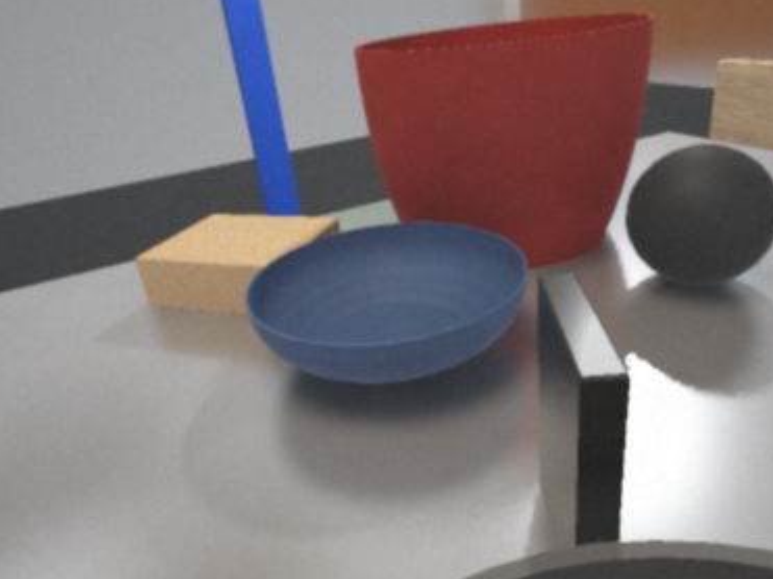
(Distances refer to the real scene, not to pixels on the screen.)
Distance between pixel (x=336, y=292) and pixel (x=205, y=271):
0.071 meters
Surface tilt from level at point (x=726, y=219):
73 deg
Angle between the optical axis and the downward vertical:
64 deg
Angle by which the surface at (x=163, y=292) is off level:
90 deg
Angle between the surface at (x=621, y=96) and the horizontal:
86 deg
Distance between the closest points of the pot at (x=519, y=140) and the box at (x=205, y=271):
0.033 meters
